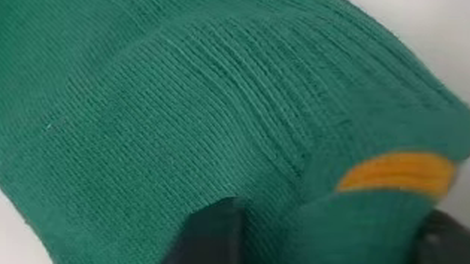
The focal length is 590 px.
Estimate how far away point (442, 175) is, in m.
0.079
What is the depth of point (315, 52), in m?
0.100
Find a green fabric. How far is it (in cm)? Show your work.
Pixel: (132, 66)
Edges: (46, 248), (344, 0)
Size in the image = √((344 − 46)² + (248 − 0)²) = 388 px
Real size ≈ 7.5 cm
Distance from the camera = focal length × real size / size in the image = 590 × 7.5 / 388 = 11.4 cm
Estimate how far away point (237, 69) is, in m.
0.103
